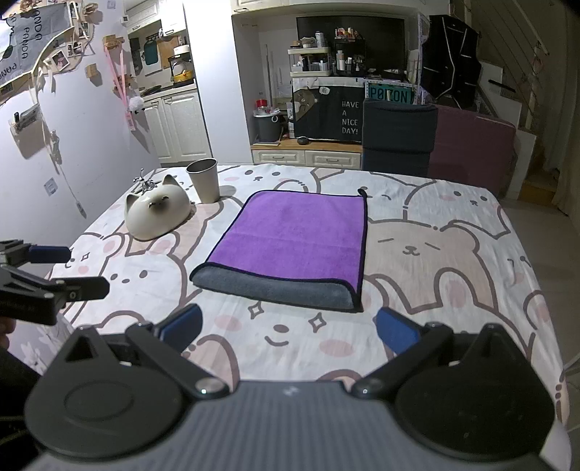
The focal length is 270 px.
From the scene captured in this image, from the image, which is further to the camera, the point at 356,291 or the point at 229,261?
the point at 229,261

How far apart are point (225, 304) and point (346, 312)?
0.661ft

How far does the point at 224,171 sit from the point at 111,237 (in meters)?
0.412

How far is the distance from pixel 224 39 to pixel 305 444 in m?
2.462

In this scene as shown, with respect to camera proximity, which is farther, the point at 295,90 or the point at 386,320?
the point at 295,90

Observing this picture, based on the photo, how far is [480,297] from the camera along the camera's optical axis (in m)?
0.392

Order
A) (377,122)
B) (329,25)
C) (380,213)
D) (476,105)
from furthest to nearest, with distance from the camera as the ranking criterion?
(329,25), (476,105), (377,122), (380,213)

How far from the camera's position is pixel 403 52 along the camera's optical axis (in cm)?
175.5

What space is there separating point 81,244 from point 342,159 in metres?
2.052

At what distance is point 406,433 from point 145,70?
369.2 cm

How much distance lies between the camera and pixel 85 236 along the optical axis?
0.647 m

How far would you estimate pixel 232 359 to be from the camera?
367 millimetres

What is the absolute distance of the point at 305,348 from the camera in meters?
0.374

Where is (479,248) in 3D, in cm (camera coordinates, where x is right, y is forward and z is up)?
(41.0, 48.2, -0.4)

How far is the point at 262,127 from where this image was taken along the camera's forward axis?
2.279 m

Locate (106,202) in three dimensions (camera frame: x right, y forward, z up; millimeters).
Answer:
(-861, 1039, 206)

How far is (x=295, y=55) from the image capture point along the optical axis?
1.861 metres

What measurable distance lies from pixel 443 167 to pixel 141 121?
2034 mm

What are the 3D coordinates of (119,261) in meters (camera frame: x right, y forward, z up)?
(-0.404, 0.548, -0.035)

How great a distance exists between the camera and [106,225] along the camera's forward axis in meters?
0.673

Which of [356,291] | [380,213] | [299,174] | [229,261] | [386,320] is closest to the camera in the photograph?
[386,320]

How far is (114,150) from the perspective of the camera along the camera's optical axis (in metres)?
1.026

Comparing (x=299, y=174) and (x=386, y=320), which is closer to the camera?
(x=386, y=320)
